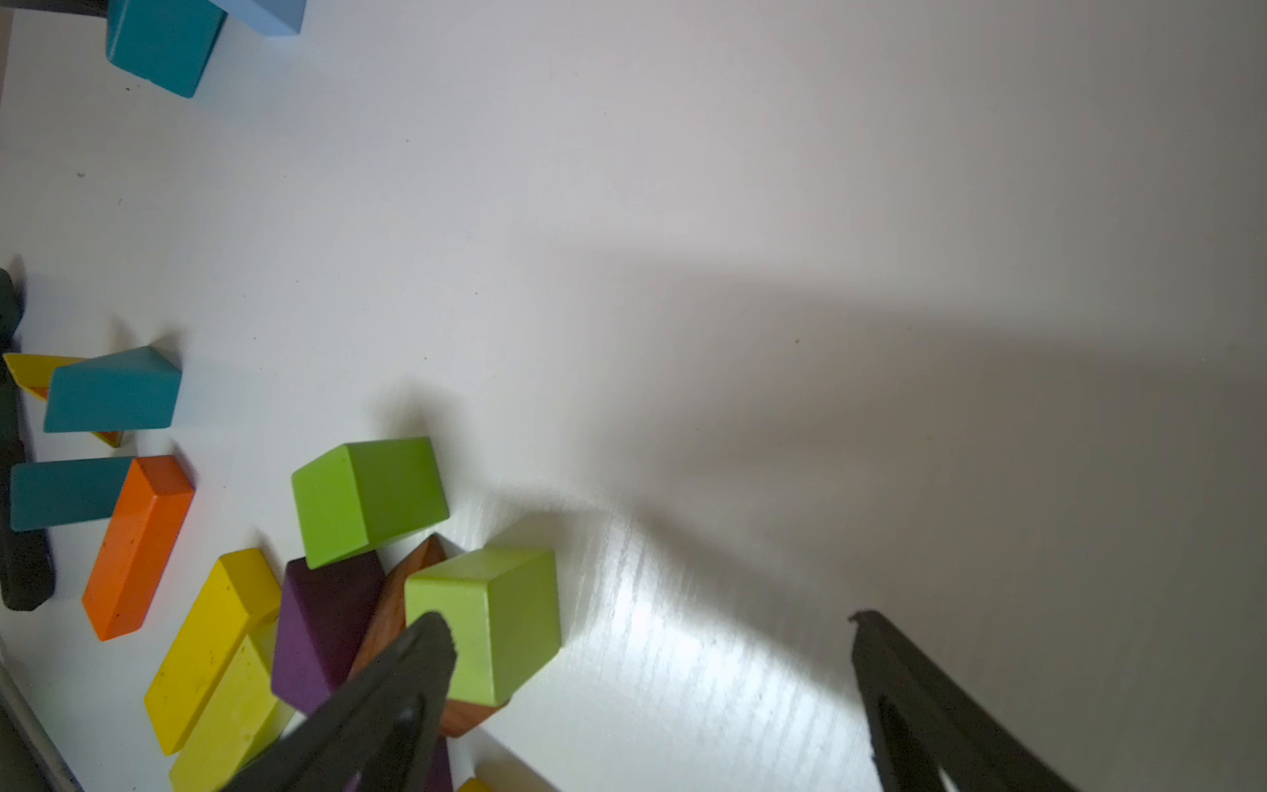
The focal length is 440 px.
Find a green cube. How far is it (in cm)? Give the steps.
Location: (367, 490)
Endpoints: (350, 444), (382, 545)
Size in pixels = √((382 - 350)² + (545 - 444)²) = 106 px
Physical size ≈ 3.0 cm
Depth = focal length · physical size / size in pixels = 440 · 3.0 / 106 = 12.5 cm
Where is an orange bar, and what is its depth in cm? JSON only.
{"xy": [156, 496], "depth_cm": 20.4}
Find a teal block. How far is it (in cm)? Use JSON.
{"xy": [116, 391], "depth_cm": 20.4}
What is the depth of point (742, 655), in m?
0.12
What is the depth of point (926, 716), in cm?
7.2
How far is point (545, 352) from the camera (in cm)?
14.2
